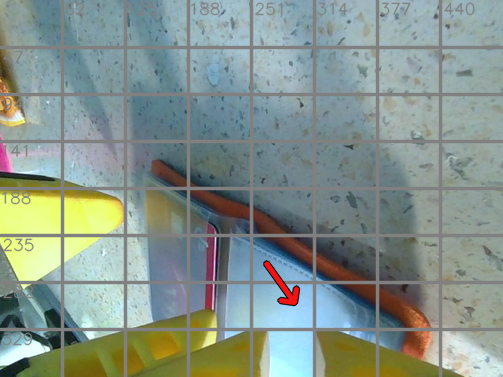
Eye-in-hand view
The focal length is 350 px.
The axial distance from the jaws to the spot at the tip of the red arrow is 2.9 centimeters.
